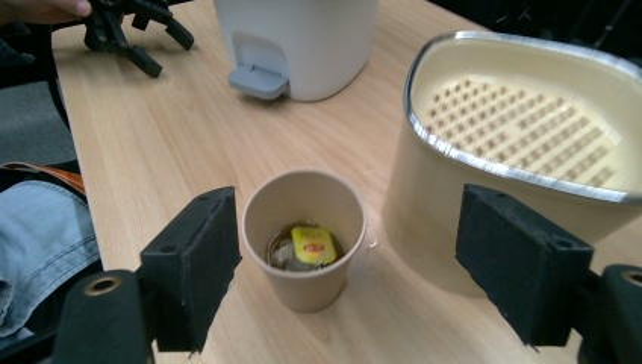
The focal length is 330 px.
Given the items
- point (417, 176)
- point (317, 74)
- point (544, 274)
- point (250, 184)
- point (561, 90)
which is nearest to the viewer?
point (544, 274)

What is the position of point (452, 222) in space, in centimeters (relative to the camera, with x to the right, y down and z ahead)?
(7.9, 2.4, 19.7)

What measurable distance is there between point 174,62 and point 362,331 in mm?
423

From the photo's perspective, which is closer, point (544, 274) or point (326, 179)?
point (544, 274)

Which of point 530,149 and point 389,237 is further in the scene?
point 389,237

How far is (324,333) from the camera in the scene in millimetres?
228

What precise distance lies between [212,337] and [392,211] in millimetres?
157

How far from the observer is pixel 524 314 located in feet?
0.234

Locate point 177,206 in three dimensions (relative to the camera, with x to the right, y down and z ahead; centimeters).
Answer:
(-12.8, 2.3, 29.5)

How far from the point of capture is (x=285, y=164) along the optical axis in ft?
1.084

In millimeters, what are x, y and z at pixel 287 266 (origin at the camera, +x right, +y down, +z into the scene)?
(-23, 57, 223)

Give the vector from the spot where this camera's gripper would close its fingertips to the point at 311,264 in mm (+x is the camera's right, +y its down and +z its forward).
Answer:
(-15, 49, 110)

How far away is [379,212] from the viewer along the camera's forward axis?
0.294 metres

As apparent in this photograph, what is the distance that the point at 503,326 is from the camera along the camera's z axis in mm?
231

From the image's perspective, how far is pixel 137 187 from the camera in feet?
1.018

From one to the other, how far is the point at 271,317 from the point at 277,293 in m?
0.025

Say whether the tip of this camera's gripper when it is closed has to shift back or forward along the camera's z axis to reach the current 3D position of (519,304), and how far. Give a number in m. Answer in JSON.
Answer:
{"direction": "back", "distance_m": 0.040}

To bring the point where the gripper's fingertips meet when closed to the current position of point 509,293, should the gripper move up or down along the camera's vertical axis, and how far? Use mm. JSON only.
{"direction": "down", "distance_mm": 19}

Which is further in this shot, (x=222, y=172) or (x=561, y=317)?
(x=222, y=172)

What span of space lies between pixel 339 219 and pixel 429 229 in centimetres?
5.9

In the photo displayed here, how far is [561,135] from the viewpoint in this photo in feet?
0.670

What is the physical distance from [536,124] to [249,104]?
297 millimetres

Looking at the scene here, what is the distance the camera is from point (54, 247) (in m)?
0.321

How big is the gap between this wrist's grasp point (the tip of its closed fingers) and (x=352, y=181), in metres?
0.206

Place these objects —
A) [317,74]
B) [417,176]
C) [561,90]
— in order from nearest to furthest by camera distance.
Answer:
1. [417,176]
2. [561,90]
3. [317,74]

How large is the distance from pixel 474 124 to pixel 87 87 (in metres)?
0.455

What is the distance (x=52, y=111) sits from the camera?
1.391 meters
